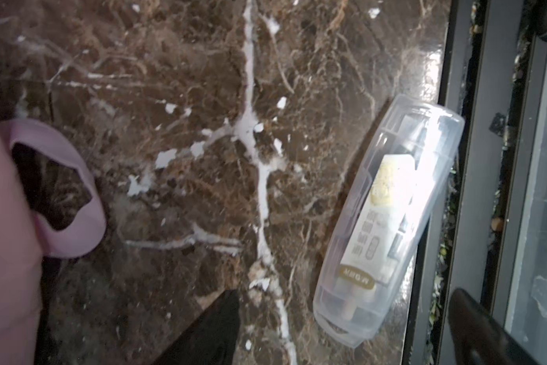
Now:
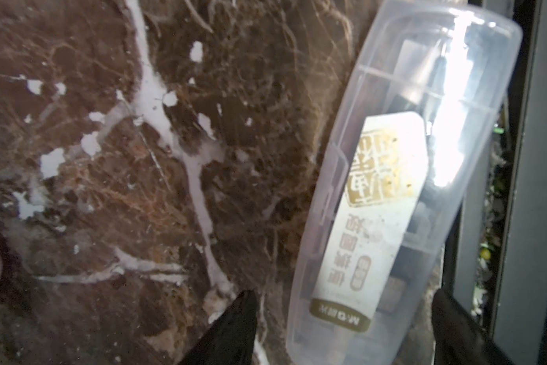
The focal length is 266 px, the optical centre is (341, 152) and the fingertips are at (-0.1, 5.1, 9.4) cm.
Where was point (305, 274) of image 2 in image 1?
[337, 248]
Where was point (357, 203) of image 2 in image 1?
[375, 203]
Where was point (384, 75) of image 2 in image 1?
[392, 132]
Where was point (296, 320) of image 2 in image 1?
[326, 280]
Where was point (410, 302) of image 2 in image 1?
[399, 271]
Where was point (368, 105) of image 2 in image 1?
[384, 147]
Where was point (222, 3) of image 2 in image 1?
[303, 79]
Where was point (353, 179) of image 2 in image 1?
[374, 189]
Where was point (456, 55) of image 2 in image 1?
[432, 127]
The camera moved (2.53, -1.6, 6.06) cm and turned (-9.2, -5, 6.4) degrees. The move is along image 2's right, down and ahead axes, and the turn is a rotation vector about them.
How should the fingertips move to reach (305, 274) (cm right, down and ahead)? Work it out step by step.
Match in image 1: (337, 248)
Lens distortion: small
Corrected for the turn = (337, 248) rotated by (9.2, 5, -6.4) degrees = (368, 201)
Shift in y = 201 - 274 = -73 px
Pixels from centre = 201 - 152 = 49 px
Depth = (focal length · move down - pixels from centre · move ahead) / shift = (266 · (-1.6) - 49 · 6.06) / (-73) = (-425.6 - 296.94) / (-73) = -722.54 / (-73) = 9.9 cm
Right of the camera ≈ -1.3 cm
Down from the camera ≈ 4.3 cm
From the fingertips = (right, down, depth) - fingertips = (-1.3, 4.3, 9.9) - (-0.1, 5.1, 9.4) = (-1.2, -0.8, 0.5) cm
Between the fingers? maybe
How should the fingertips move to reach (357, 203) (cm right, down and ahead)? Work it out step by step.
Match in image 1: (375, 203)
Lens distortion: small
Corrected for the turn = (375, 203) rotated by (9.2, 5, -6.4) degrees = (401, 155)
Shift in y = 155 - 203 = -48 px
Pixels from centre = 155 - 152 = 3 px
Depth = (focal length · move down - pixels from centre · move ahead) / shift = (266 · (-1.6) - 3 · 6.06) / (-48) = (-425.6 - 18.18) / (-48) = -443.78 / (-48) = 9.2 cm
Right of the camera = (x - centre x) · depth / focal length = (357 - 341) · 9.2 / 266 = 0.6 cm
Down from the camera = (y - centre y) · depth / focal length = (203 - 152) · 9.2 / 266 = 1.8 cm
From the fingertips = (right, down, depth) - fingertips = (0.6, 1.8, 9.2) - (-0.1, 5.1, 9.4) = (0.7, -3.3, -0.2) cm
Between the fingers? no
